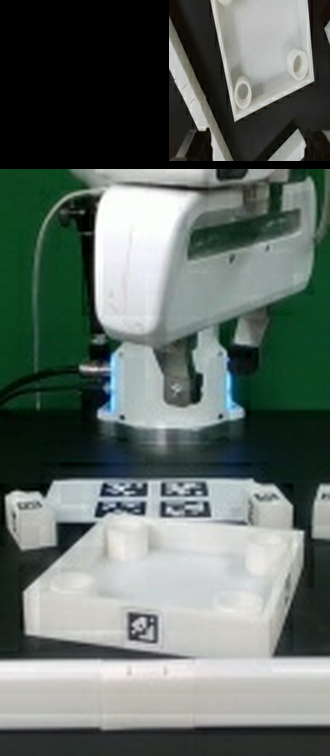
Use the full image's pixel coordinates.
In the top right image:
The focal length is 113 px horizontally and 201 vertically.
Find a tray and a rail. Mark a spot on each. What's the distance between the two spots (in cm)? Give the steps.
Tray: at (262, 43), depth ≈ 23.1 cm
Rail: at (190, 93), depth ≈ 20.8 cm
Offset in the image plane ≈ 14.5 cm
Depth offset = 23.1 - 20.8 = 2.3 cm
Distance = √(offset in the image plane² + depth offset²) = √(14.5² + 2.3²) = 14.7 cm
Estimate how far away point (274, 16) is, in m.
0.23
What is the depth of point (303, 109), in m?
0.26
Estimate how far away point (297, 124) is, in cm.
26.4
